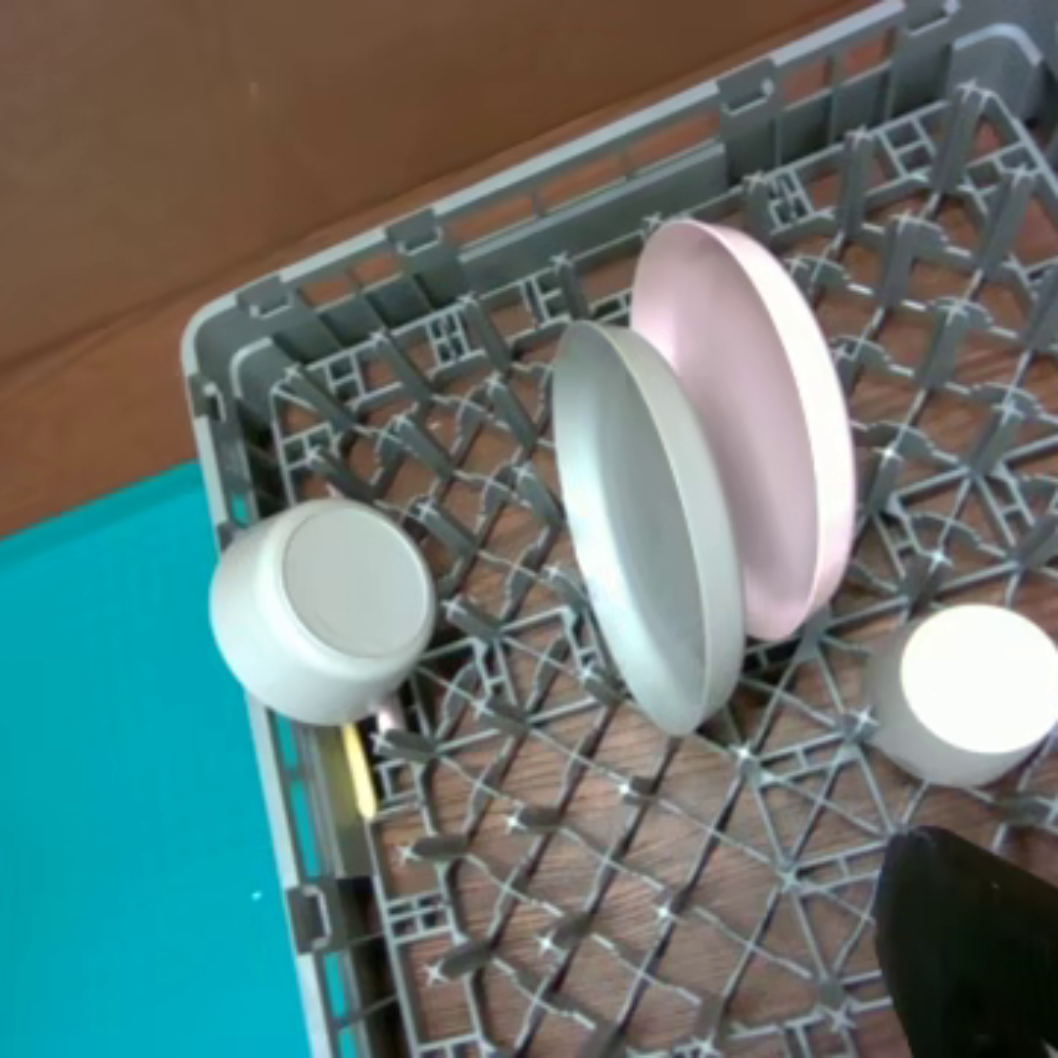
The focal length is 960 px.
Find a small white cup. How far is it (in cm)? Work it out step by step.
Pixel: (324, 601)
Endpoints: (245, 684), (401, 529)
Size in pixels = √((401 - 245)² + (684 - 529)²) = 220 px
Actual size ≈ 11.2 cm
Distance = focal length × actual size / size in pixels = 960 × 11.2 / 220 = 48.9 cm
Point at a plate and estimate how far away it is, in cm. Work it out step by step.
Pixel: (721, 310)
Endpoints: (686, 223), (828, 596)
Size in pixels = √((828 - 686)² + (596 - 223)²) = 399 px
Actual size ≈ 16.2 cm
Distance = focal length × actual size / size in pixels = 960 × 16.2 / 399 = 39.0 cm
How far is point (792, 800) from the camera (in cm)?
46.4
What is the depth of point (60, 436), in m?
0.701
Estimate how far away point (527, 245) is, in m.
0.560
